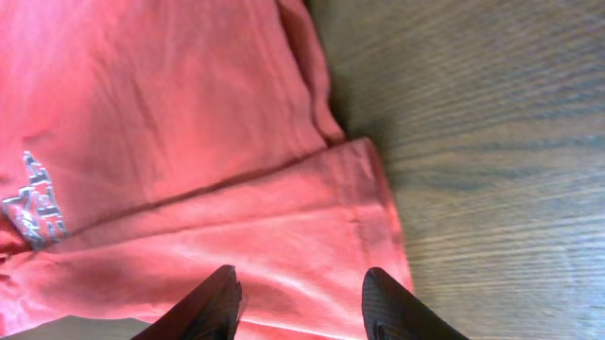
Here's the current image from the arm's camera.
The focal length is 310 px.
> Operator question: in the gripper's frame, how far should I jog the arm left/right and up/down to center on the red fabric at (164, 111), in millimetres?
left: 88 millimetres and up: 23 millimetres
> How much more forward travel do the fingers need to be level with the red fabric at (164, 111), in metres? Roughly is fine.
roughly 0.12 metres
